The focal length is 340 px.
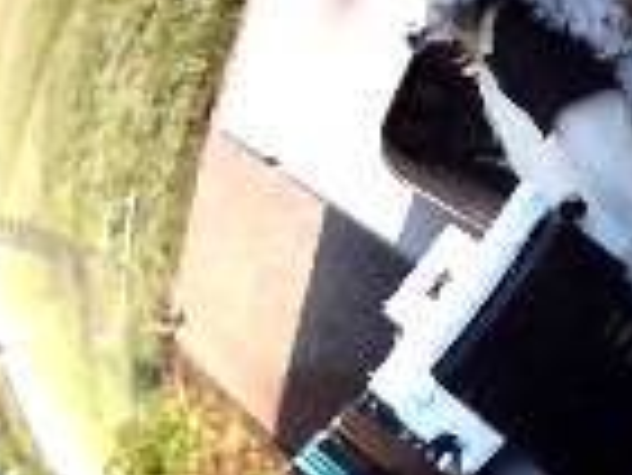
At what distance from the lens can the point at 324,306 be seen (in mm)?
1257

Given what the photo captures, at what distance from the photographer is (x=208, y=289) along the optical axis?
5.350ft

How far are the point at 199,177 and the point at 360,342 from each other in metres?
0.981

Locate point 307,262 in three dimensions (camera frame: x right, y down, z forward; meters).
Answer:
(-0.033, 0.092, 1.247)

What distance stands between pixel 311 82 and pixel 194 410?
2039 mm

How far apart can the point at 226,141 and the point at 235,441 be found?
1673mm

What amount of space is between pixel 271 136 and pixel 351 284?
74.3 cm

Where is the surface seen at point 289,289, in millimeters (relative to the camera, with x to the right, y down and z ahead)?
(-106, 205, 1330)

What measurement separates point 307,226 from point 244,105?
2.284 feet

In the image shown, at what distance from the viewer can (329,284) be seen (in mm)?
1218

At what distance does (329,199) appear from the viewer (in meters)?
0.504

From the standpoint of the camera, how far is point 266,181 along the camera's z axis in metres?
1.251

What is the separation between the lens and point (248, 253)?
140.6 cm

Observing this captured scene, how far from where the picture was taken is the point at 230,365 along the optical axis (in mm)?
1709

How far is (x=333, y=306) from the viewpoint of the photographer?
1236 millimetres

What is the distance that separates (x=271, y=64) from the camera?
1.598 feet

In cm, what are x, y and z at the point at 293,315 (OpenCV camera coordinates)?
(-9.0, 31.9, 135.6)
